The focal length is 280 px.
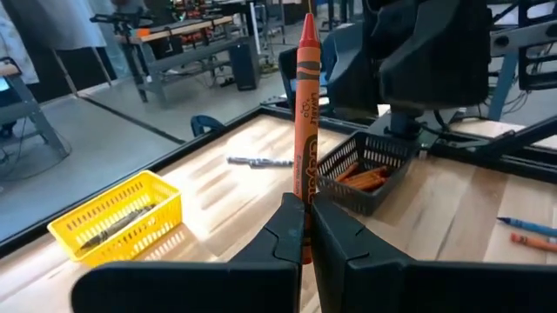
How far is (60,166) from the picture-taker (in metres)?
2.546

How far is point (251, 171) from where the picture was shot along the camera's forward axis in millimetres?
536

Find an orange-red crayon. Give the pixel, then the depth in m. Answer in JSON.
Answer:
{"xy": [305, 130], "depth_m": 0.100}

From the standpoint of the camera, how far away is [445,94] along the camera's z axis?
143 millimetres

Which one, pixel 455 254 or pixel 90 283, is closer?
pixel 90 283

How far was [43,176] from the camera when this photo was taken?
2428 millimetres

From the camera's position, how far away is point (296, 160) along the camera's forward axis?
10.2 cm

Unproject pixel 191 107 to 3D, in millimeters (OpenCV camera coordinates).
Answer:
(-1077, -628, 3432)

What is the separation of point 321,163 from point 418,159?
7.65 inches

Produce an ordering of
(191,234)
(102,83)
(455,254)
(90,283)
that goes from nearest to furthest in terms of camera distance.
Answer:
(90,283) < (455,254) < (191,234) < (102,83)

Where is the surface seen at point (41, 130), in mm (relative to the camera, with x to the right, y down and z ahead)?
(-2236, -262, 2609)

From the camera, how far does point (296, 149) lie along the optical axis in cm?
10.2

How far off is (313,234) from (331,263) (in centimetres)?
1.7

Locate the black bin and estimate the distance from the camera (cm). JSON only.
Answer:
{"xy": [370, 165], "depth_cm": 50.1}

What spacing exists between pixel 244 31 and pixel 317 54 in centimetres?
452.4

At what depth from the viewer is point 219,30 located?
391.2 centimetres

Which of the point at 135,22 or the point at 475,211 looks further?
the point at 135,22

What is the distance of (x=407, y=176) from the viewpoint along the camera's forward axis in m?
0.467

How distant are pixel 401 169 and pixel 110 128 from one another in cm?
349.5
